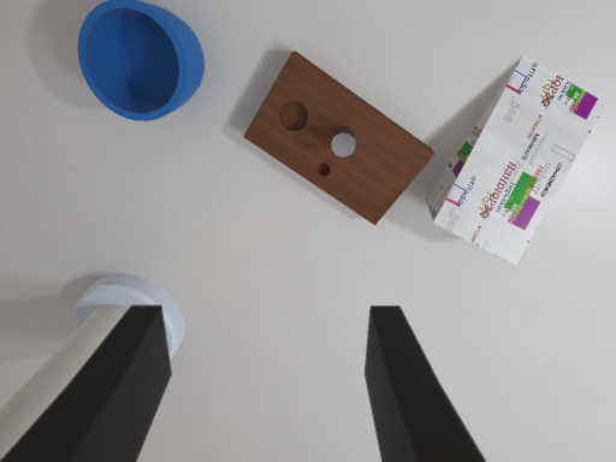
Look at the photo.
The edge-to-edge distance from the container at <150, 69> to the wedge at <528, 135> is 6 in.
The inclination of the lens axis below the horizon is 63°.
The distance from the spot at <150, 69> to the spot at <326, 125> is 5 in.
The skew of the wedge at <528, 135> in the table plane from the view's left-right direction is 64°.
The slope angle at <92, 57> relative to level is 88°.
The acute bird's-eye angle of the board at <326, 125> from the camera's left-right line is 33°.
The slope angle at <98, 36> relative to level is 88°.
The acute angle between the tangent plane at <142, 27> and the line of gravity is 90°.
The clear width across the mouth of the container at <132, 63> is 2 in.
